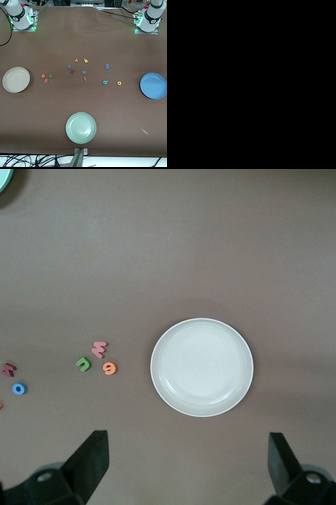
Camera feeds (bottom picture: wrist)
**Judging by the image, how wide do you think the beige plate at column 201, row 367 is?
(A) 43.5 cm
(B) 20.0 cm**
B

